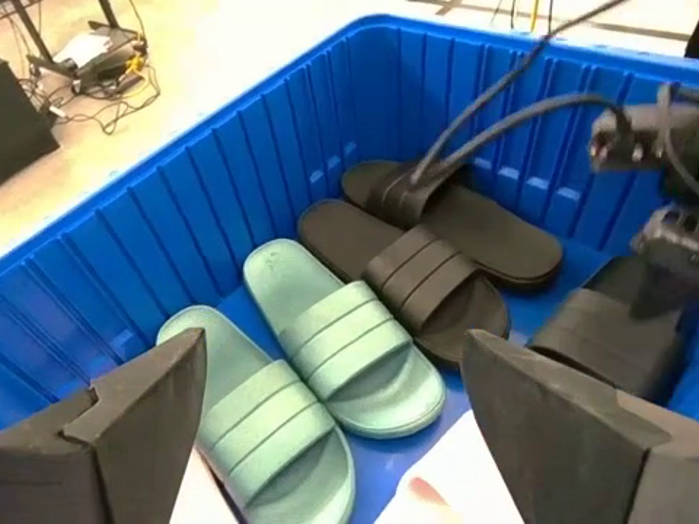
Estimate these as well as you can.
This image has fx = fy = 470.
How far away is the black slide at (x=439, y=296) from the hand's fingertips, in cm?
34.0 centimetres
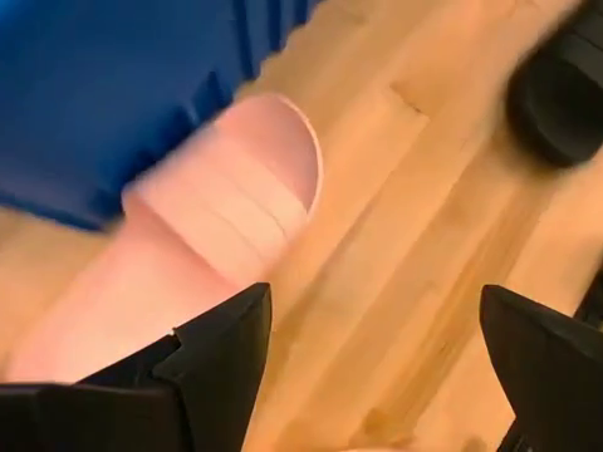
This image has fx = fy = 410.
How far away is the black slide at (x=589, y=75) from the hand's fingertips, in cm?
29.4 centimetres
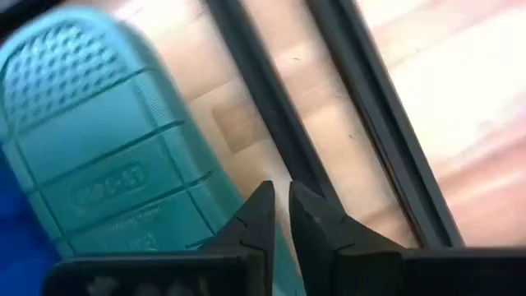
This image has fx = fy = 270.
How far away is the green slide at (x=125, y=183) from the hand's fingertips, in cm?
7.2 centimetres
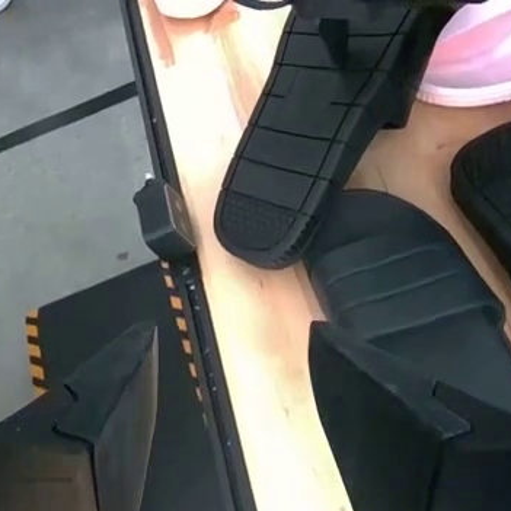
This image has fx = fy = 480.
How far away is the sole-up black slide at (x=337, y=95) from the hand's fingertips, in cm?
24.9 centimetres
